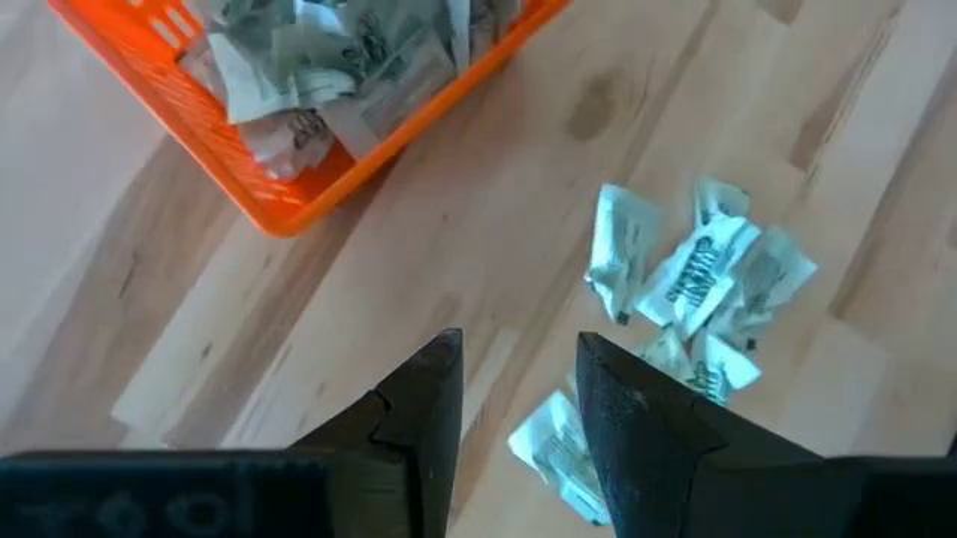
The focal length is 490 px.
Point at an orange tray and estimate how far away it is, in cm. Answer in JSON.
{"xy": [138, 32], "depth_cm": 17.2}
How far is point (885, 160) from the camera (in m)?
0.253
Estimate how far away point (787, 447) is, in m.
0.061
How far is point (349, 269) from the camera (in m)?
0.211
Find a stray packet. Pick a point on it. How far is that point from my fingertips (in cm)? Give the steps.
Where the fingertips would meet: pixel (526, 358), depth: about 11.0 cm
Stray packet: pixel (625, 214), depth: about 22.4 cm
Ahead = object depth - fingertip depth = 22.4 - 11.0 = 11.4 cm
Right of the fingertips: about 5.7 cm
Down from the fingertips: about -4.6 cm
Straight-line distance = sqrt(ahead^2 + right^2 + down^2) = sqrt(11.4^2 + 5.7^2 + (-4.6)^2) = 13.6 cm
